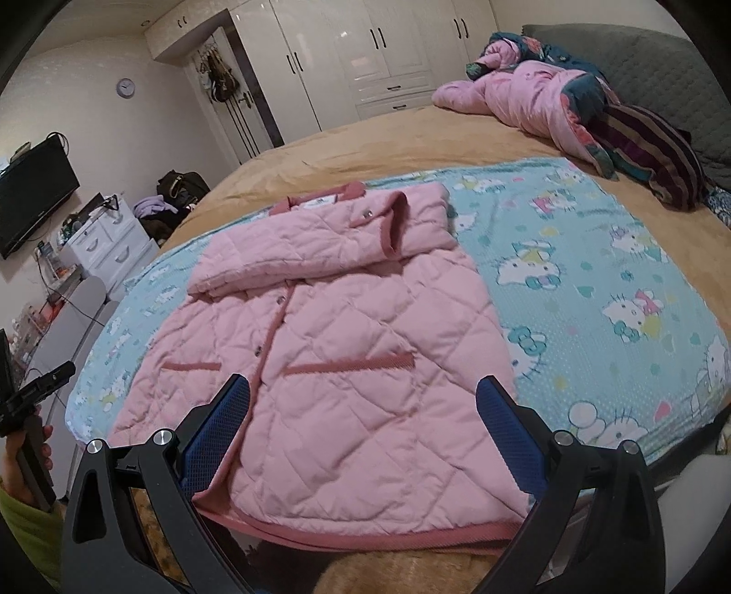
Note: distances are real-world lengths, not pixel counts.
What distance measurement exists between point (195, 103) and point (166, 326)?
3484 millimetres

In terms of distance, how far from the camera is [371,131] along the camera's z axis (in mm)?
1212

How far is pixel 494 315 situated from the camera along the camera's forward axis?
26.5 centimetres

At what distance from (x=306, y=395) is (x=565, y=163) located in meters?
0.779

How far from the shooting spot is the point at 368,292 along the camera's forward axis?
1.164ft

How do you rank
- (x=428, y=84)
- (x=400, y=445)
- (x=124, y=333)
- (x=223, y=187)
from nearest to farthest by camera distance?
(x=400, y=445) → (x=124, y=333) → (x=223, y=187) → (x=428, y=84)

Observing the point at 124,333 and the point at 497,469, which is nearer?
the point at 497,469

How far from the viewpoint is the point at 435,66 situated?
1851mm

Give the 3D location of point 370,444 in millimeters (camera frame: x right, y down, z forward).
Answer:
(6, 122, 218)

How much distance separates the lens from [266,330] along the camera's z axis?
368 millimetres

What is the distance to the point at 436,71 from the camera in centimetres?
188.5

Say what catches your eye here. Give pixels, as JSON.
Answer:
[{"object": "wardrobe", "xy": [366, 50]}, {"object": "grey headboard", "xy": [640, 60]}]

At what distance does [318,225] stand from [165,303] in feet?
1.516

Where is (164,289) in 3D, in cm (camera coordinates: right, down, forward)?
(-54.9, -3.3, 63.2)

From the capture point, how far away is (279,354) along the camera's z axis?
323mm

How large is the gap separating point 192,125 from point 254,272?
3.245m

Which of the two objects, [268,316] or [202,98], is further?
[202,98]

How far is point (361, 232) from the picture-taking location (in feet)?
1.298
